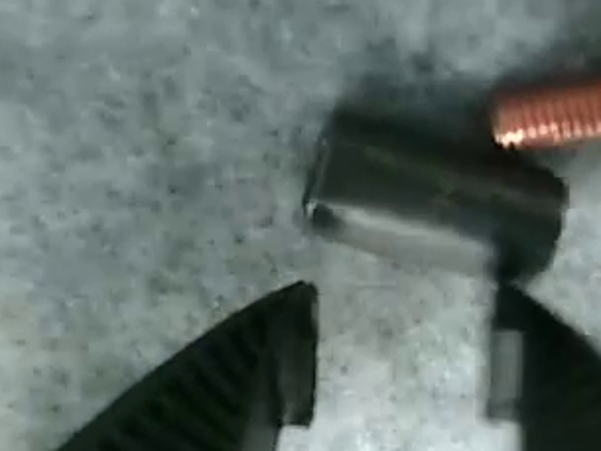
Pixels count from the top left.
**Pixel [318, 174] and pixel [48, 322]: which is further from the camera?**
Farther: pixel [48, 322]

**Is pixel [123, 253] farther from the camera than pixel [136, 402], or is it the other way around?**
The more distant is pixel [123, 253].

**Which is further into the scene, pixel [393, 164] or pixel [475, 442]?**
I'd go with pixel [475, 442].

**How far off is pixel [280, 316] from whoever took this picture? No need to be exact.**
Approximately 12 cm.

